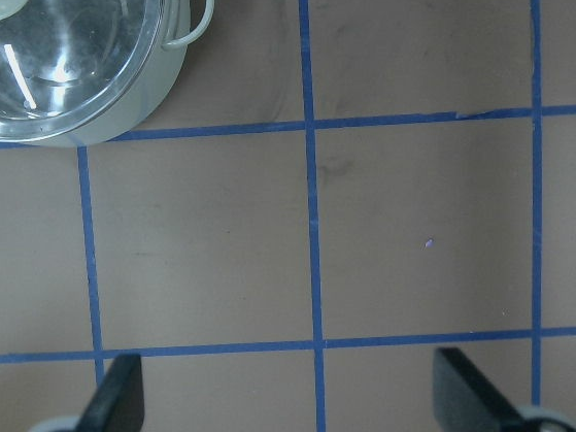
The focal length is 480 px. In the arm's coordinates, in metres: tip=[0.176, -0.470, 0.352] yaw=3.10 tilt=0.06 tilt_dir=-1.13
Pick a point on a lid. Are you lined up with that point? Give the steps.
Lid: at (51, 40)
Going straight down, the gripper lands at: (271, 226)
Gap right in the image ≈ -0.194 m
Gap up in the image ≈ 0.180 m
Image right, in the arm's axes = (cos(yaw), sin(yaw)) = (cos(3.10), sin(3.10)) = (-0.999, 0.042)
Image up, in the arm's axes = (-sin(yaw), cos(yaw)) = (-0.042, -0.999)
Move = gap right * image right + gap up * image up = -0.194 * (-0.999, 0.042) + 0.180 * (-0.042, -0.999) = (0.186, -0.188) m
Goal = tip + move = (0.176, -0.470) + (0.186, -0.188) = (0.362, -0.658) m
Length of the move = sqrt(0.186^2 + (-0.188)^2) = 0.264 m
Lined up (within 0.02 m)? 0.264 >= 0.02, so no
